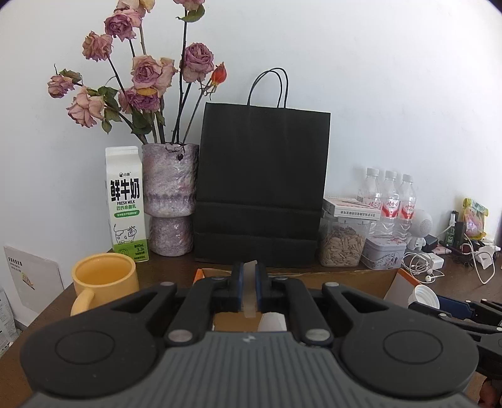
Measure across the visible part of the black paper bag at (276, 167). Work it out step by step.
Physical size ~ 24.8 cm
Edge pixels: (199, 161), (325, 172)
Apparent size = sqrt((325 - 199)**2 + (172 - 161)**2) = 126 px
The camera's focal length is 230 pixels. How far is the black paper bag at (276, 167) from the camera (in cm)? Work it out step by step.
Depth = focal length * physical size / apparent size = 230 * 24.8 / 126 = 45.3 cm
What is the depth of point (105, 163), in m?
0.37
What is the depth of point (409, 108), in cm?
51.2
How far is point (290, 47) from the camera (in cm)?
47.8
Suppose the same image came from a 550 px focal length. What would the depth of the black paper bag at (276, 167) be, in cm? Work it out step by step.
Depth = focal length * physical size / apparent size = 550 * 24.8 / 126 = 108.3 cm
